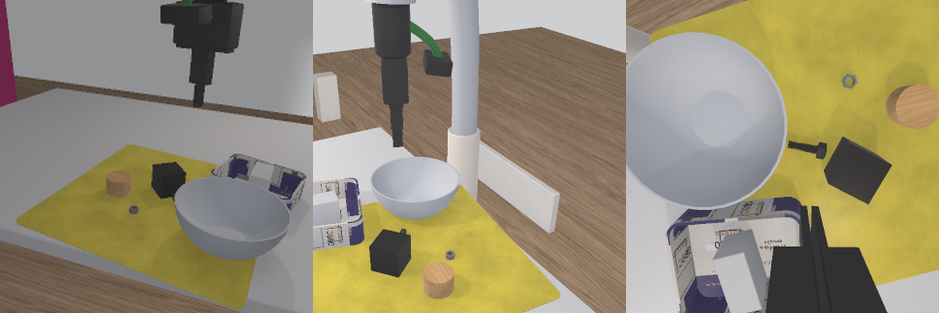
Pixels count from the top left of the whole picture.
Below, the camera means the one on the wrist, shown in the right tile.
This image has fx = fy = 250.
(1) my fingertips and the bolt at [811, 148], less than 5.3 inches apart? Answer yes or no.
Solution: No.
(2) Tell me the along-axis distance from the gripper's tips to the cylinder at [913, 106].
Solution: 16.5 centimetres.
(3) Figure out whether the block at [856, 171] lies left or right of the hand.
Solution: Right.
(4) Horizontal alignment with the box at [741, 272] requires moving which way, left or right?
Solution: Left.
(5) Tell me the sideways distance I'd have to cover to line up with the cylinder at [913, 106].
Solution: Right by 13.1 centimetres.
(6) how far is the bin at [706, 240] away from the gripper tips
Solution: 27.3 centimetres.
